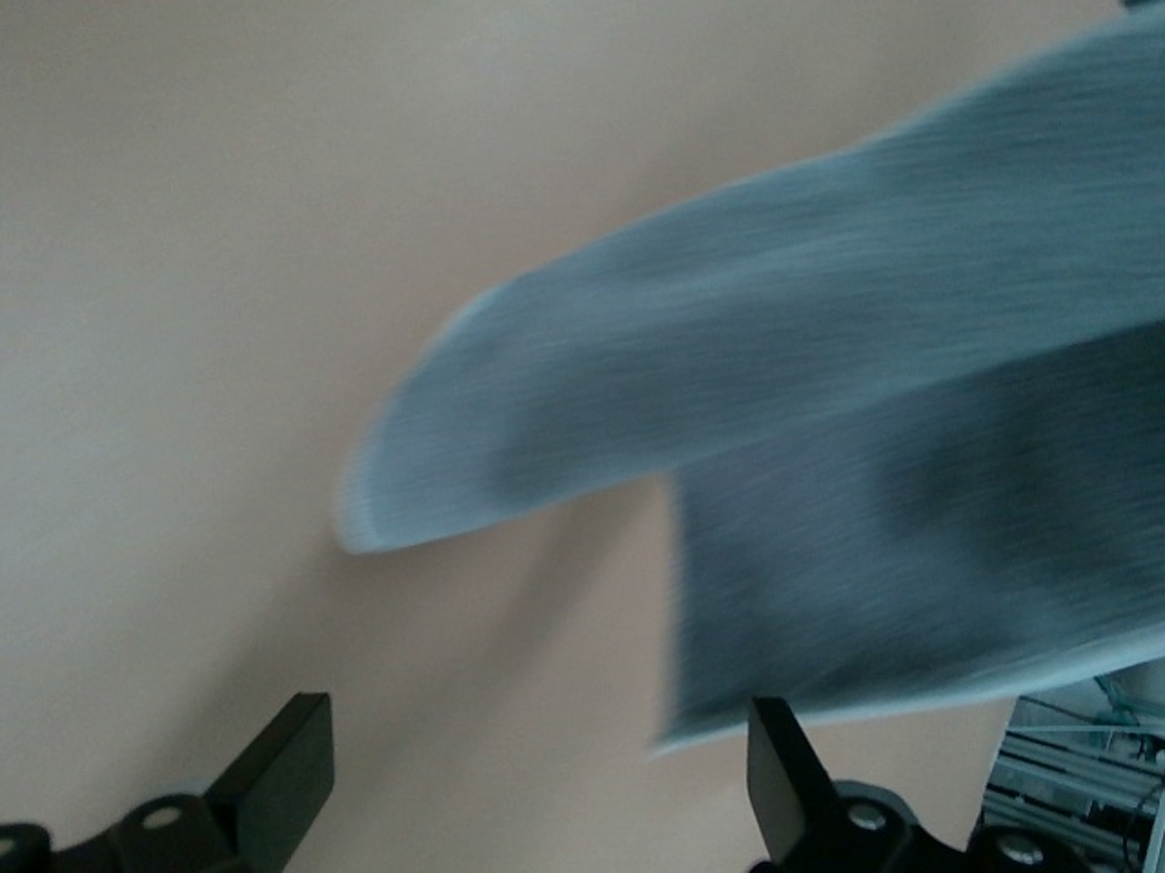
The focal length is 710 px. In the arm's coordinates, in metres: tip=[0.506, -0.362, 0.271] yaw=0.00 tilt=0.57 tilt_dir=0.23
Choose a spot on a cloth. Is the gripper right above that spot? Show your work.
Cloth: at (883, 350)
Going straight down, the gripper lands at: (314, 573)
Gap right in the picture ≈ 0.141 m
Gap up in the picture ≈ 0.096 m
Picture right, in the arm's axes = (cos(yaw), sin(yaw)) = (cos(0.00), sin(0.00)) = (1.000, 0.000)
Picture up, in the arm's axes = (-sin(yaw), cos(yaw)) = (0.000, 1.000)
Move = gap right · picture right + gap up · picture up = 0.141 · (1.000, 0.000) + 0.096 · (0.000, 1.000) = (0.141, 0.096) m
New position = tip + move = (0.506, -0.362) + (0.141, 0.096) = (0.647, -0.266) m
Length of the move = √(0.141² + 0.096²) = 0.171 m
Lined up (within 0.02 m)? 0.171 ≥ 0.02, so no
